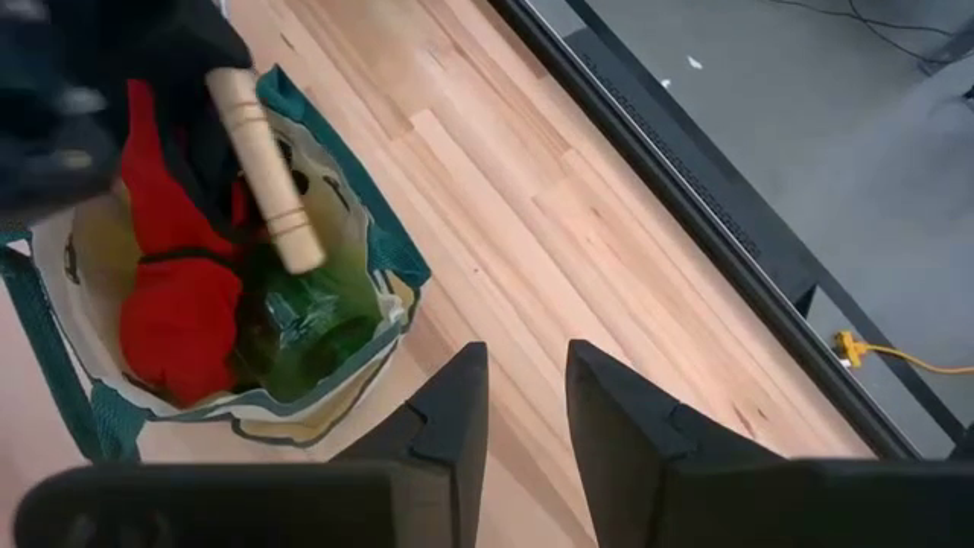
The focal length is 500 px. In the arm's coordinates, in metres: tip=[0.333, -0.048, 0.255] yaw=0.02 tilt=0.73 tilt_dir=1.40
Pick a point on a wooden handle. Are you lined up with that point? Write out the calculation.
Wooden handle: pixel (232, 84)
Going straight down, the gripper lands at: (434, 430)
Gap right in the image ≈ -0.107 m
Gap up in the image ≈ 0.129 m
Image right, in the arm's axes = (cos(yaw), sin(yaw)) = (cos(0.02), sin(0.02)) = (1.000, 0.020)
Image up, in the arm's axes = (-sin(yaw), cos(yaw)) = (-0.020, 1.000)
Move = gap right * image right + gap up * image up = -0.107 * (1.000, 0.020) + 0.129 * (-0.020, 1.000) = (-0.110, 0.127) m
Goal = tip + move = (0.333, -0.048) + (-0.110, 0.127) = (0.223, 0.079) m
Distance to move = sqrt((-0.110)^2 + 0.127^2) = 0.168 m
Lined up (within 0.02 m)? 0.168 >= 0.02, so no
